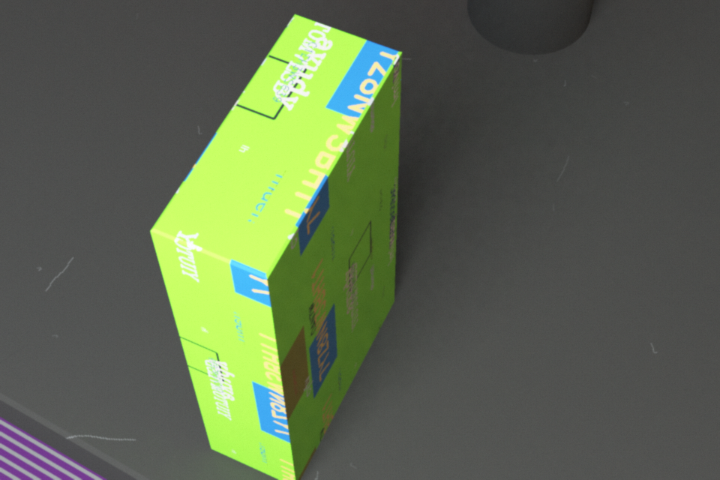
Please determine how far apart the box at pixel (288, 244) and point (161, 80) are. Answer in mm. 256
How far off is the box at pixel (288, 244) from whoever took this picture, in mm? 349
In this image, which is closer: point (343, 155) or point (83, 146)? point (343, 155)
